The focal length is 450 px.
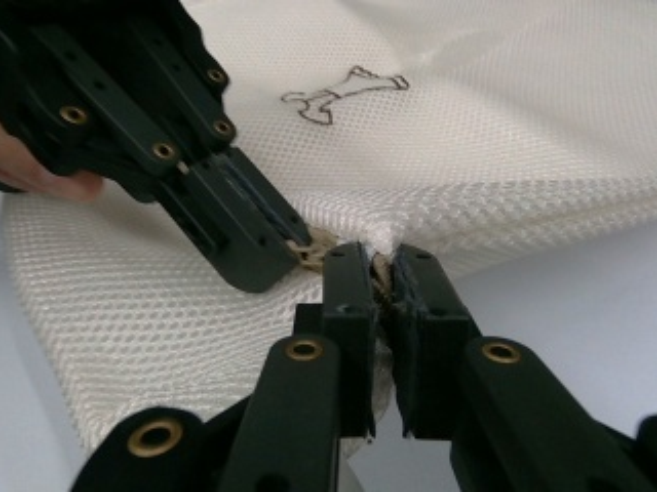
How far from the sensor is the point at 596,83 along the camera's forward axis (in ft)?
0.820

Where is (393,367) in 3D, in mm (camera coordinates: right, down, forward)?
(13, 24, 87)

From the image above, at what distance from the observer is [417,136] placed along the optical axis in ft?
0.744

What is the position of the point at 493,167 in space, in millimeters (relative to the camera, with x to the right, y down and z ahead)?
(80, -38, 214)

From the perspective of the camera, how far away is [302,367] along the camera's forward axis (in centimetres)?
6.5

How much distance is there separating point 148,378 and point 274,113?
0.525 ft

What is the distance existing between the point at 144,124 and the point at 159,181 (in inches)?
1.01

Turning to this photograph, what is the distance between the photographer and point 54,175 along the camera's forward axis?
0.147 m

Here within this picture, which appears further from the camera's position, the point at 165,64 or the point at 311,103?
the point at 311,103

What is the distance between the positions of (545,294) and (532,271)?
1.2 centimetres

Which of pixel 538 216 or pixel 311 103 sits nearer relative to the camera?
pixel 538 216

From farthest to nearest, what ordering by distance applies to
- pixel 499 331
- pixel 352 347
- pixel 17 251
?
pixel 499 331 > pixel 17 251 > pixel 352 347

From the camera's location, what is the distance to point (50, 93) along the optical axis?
0.124 meters

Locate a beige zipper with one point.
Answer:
[317, 247]

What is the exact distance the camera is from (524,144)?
0.709 ft

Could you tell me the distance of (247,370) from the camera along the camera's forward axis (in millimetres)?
101

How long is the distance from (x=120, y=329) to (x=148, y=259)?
33mm

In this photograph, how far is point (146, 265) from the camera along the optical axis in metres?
0.139
